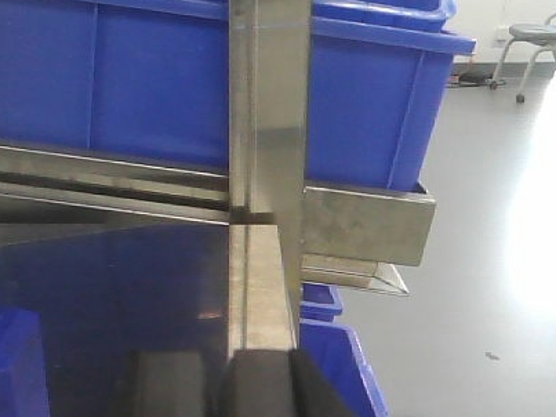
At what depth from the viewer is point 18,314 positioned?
0.925 ft

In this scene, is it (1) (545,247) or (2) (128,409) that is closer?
(2) (128,409)

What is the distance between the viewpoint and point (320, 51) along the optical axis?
1.971 feet

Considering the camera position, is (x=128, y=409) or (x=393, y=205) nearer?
(x=128, y=409)

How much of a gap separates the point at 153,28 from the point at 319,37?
0.466 ft

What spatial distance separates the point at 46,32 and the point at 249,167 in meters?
0.214

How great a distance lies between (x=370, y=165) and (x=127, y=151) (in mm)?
224

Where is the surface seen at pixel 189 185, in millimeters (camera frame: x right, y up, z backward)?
(-78, 20, -606)

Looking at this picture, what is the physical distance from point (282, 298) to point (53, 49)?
31.3 centimetres

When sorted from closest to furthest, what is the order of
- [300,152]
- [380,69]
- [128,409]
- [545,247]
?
[128,409] → [300,152] → [380,69] → [545,247]

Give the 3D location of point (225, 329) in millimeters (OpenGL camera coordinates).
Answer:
(-31, -73, -412)

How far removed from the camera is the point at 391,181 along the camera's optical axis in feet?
2.129

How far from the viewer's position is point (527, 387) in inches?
59.76

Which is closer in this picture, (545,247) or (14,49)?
(14,49)

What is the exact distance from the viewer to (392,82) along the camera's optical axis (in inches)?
24.31

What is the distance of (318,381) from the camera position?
0.107 m

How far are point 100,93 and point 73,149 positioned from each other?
0.056 m

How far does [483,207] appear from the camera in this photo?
2.455 metres

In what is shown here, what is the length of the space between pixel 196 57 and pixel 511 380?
1.207 metres

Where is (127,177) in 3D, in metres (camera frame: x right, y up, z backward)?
(-0.133, 0.028, -0.604)

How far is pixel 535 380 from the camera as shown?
1.540 m

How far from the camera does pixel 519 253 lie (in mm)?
2126

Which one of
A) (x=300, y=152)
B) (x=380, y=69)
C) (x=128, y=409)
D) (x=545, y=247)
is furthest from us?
(x=545, y=247)
